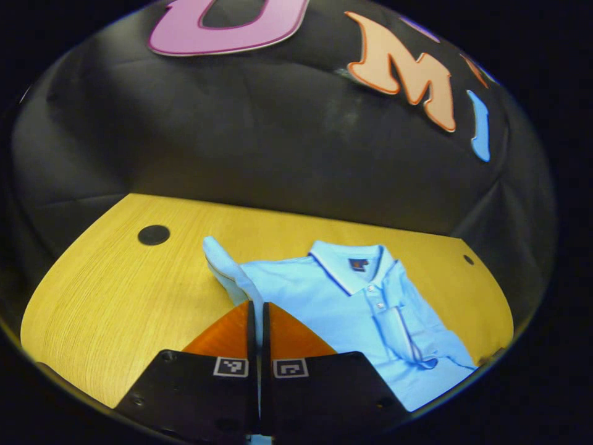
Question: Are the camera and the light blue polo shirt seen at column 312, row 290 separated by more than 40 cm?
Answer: Nope.

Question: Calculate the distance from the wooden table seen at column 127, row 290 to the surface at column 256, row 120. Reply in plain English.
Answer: Going straight from the wooden table seen at column 127, row 290 to the surface at column 256, row 120 covers 32.0 cm.

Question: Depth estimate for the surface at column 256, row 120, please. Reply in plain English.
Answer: In camera coordinates, the surface at column 256, row 120 has a depth of 26.6 cm.

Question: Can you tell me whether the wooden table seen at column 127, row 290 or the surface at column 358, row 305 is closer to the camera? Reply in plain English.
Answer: Weighing the wooden table seen at column 127, row 290 against the surface at column 358, row 305 for camera distance, the nearer is the wooden table seen at column 127, row 290.

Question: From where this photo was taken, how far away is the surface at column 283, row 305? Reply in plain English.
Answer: In this image, the depth of the surface at column 283, row 305 is roughly 20.5 cm.

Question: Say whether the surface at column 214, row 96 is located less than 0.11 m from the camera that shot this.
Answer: Nope.

